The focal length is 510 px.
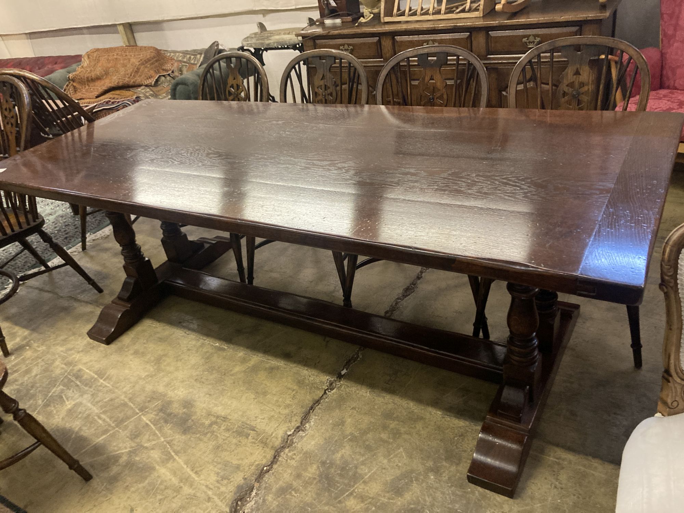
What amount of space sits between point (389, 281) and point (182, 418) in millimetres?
1051

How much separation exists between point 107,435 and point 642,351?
5.98 feet

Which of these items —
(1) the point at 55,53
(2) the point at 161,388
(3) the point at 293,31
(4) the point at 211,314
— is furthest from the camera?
(1) the point at 55,53

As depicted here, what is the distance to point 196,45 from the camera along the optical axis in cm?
475

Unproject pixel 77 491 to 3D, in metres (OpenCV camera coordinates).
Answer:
(-0.80, 0.71, 1.54)

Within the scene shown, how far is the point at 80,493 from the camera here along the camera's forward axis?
1.53 meters

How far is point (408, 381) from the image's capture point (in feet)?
5.78

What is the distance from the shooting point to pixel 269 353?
198 cm

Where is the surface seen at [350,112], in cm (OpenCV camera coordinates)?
(3, -56, 197)

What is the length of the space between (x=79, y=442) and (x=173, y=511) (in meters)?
0.48

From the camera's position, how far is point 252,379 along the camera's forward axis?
1.86 metres

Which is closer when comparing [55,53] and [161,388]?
[161,388]

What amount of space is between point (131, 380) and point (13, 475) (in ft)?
1.48

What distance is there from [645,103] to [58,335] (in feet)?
8.12

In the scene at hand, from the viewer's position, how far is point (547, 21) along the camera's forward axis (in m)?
2.43

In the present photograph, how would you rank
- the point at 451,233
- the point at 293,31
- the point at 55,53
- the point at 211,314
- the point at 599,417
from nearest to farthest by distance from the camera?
the point at 451,233
the point at 599,417
the point at 211,314
the point at 293,31
the point at 55,53

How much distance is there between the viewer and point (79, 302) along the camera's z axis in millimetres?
2439

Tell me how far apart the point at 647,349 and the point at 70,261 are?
7.93 ft

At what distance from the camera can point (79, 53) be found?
555cm

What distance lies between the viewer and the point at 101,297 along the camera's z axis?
2.46 metres

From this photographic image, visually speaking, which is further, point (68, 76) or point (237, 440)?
point (68, 76)

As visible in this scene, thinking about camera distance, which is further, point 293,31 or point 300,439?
point 293,31

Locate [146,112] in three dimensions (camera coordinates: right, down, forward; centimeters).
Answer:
(-90, -67, 236)
